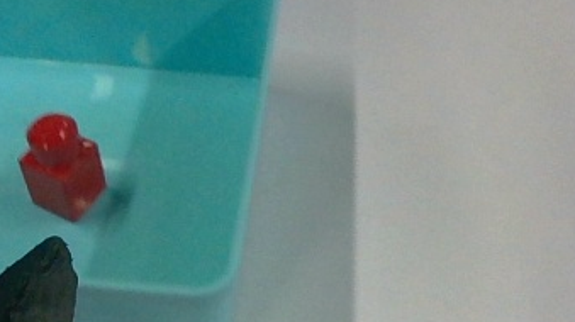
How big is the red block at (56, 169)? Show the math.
Actual span ≈ 4.5 cm
Edge pixels: (30, 196), (87, 139)
Span in the image = √((87 − 30)² + (196 − 139)²) = 81 px
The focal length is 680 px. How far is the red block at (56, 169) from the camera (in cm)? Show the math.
Distance = focal length × actual span ÷ span in the image = 680 × 4.5 ÷ 81 = 37.8 cm
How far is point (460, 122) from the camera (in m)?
0.459
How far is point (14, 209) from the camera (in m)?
0.381
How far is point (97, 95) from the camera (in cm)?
45.0
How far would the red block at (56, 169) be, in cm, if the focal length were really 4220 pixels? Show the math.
Distance = focal length × actual span ÷ span in the image = 4220 × 4.5 ÷ 81 = 234.4 cm
